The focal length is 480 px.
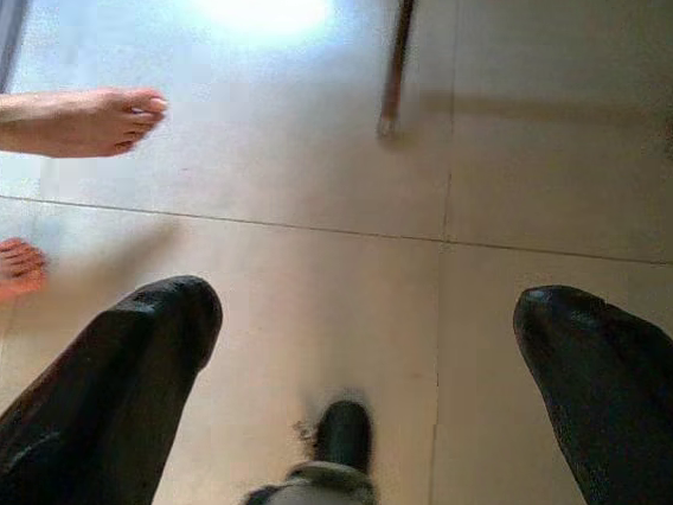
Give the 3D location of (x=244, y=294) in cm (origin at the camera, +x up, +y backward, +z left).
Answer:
(-5.6, -64.0, 12.3)

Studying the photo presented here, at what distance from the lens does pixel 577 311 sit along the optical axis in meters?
0.084

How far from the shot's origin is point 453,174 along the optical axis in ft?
2.200

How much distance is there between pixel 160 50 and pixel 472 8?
0.471m

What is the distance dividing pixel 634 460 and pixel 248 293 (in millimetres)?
595

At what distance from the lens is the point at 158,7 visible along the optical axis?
0.727m

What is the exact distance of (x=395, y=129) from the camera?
2.233 feet

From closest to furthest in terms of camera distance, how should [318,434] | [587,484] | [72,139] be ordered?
1. [587,484]
2. [72,139]
3. [318,434]

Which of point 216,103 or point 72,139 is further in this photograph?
point 216,103

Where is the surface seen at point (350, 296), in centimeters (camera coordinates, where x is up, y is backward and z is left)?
(-5.9, -63.9, -1.7)

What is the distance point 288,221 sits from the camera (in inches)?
25.92

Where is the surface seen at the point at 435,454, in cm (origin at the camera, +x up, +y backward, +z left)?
(-25.2, -60.4, -12.3)

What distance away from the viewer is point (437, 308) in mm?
636

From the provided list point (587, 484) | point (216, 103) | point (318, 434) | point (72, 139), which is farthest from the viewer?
point (216, 103)

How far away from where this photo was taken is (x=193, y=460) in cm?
60.3

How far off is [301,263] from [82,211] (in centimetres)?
31.9

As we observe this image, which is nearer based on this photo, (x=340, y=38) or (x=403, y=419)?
(x=403, y=419)

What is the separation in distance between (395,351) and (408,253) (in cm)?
13.1

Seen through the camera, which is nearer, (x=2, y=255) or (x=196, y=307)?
(x=196, y=307)

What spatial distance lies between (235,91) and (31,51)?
0.330m

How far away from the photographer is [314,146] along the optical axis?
67.8 centimetres

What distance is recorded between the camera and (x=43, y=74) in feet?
2.342

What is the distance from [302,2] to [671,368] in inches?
30.30
